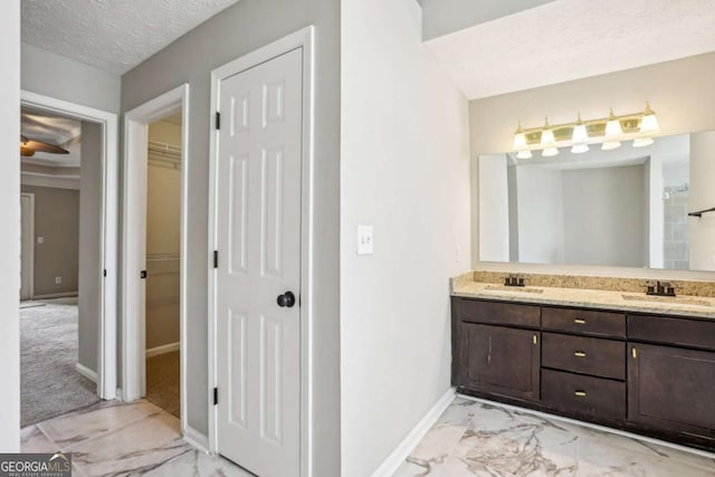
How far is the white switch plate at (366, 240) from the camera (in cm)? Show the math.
Edges: (365, 225), (365, 254)
Physical size ≈ 13.7 cm
Apparent size = 254 − 225 = 29 px
Focal length ≈ 360 px
Distance = focal length × physical size / apparent size = 360 × 13.7 / 29 = 170.1 cm
